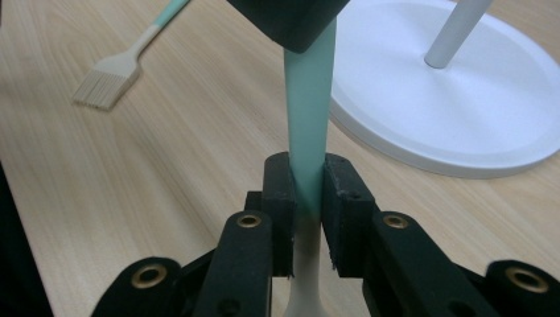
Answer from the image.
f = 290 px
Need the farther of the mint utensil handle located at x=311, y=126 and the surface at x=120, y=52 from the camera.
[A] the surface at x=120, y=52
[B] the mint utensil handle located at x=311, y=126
[A] the surface at x=120, y=52
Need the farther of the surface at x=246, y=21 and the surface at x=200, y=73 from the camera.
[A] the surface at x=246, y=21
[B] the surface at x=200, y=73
[A] the surface at x=246, y=21
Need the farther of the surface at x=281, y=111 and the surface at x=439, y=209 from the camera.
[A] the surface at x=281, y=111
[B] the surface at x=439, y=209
[A] the surface at x=281, y=111
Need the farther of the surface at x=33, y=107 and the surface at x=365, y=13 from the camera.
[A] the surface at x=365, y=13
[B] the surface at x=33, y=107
[A] the surface at x=365, y=13
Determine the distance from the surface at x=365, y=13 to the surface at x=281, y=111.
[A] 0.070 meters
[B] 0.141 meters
[B] 0.141 meters
